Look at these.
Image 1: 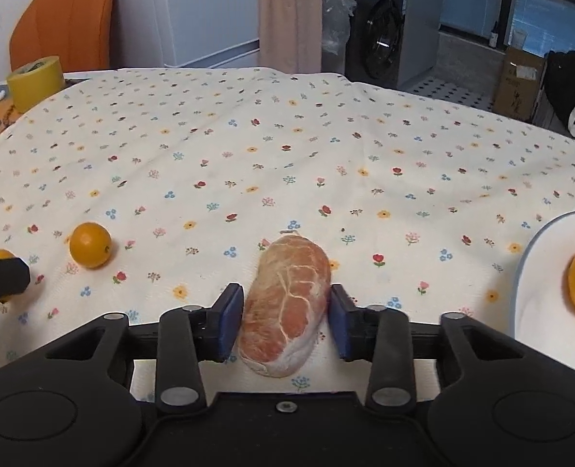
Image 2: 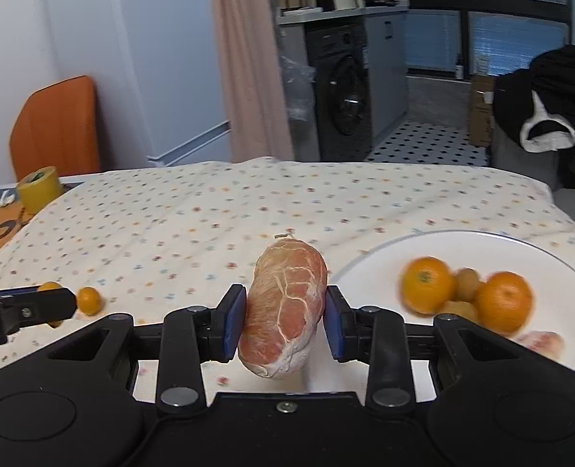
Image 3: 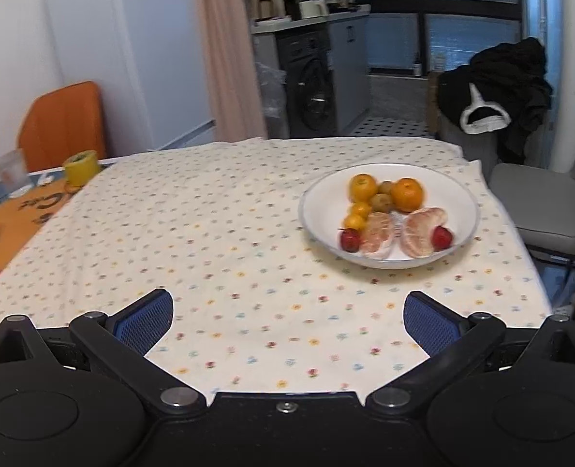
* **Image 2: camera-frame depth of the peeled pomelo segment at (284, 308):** 0.132 m
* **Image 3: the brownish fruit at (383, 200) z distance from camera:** 0.428 m
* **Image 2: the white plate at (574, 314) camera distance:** 0.188 m
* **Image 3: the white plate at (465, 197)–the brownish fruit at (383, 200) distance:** 0.103 m
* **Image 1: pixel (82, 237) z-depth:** 0.176 m
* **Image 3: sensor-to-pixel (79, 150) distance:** 1.145 m
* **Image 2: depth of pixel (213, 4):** 0.985 m
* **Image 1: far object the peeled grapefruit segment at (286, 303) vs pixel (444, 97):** Pixel (444, 97)
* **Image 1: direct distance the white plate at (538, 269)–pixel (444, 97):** 2.313 m
